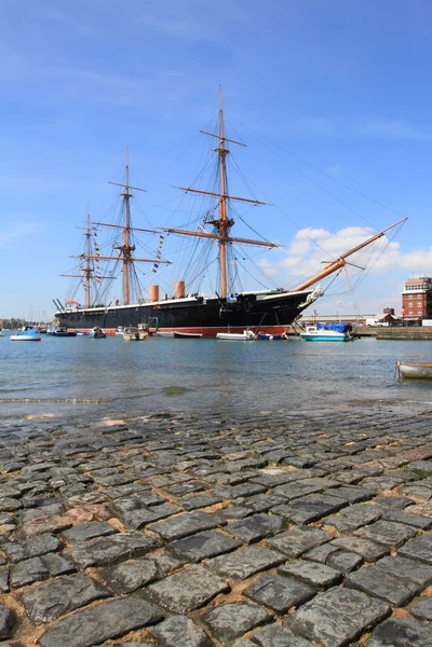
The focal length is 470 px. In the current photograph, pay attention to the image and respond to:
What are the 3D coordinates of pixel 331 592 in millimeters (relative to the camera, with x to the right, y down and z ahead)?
(715, 1675, 2938)

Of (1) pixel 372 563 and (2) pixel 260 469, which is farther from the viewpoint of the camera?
(2) pixel 260 469

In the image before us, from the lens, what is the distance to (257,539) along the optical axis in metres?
3.73

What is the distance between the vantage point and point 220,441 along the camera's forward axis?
7.82 meters

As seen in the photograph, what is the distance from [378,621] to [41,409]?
36.9 ft

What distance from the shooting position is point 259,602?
2.83m

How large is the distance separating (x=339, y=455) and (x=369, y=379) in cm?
1651

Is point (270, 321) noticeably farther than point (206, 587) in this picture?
Yes

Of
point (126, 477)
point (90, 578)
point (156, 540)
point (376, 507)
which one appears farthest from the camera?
point (126, 477)

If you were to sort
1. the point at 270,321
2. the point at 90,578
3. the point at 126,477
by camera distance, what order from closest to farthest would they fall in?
1. the point at 90,578
2. the point at 126,477
3. the point at 270,321

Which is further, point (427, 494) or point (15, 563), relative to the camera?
point (427, 494)

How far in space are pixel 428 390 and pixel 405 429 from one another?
29.7 ft

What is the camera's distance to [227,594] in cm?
294

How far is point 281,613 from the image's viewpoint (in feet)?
8.95

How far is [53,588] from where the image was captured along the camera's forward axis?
9.87 ft

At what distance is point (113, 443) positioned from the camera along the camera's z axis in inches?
303

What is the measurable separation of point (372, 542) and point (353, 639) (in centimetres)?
122

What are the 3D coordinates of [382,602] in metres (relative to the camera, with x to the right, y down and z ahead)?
(1.00, 1.67, 2.83)

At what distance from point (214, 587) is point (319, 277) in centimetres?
6359

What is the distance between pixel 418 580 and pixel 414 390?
49.5 feet

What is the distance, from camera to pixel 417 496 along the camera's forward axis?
4.75 metres

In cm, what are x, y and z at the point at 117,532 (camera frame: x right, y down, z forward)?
(-82, 172, 390)

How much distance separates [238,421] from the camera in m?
10.2
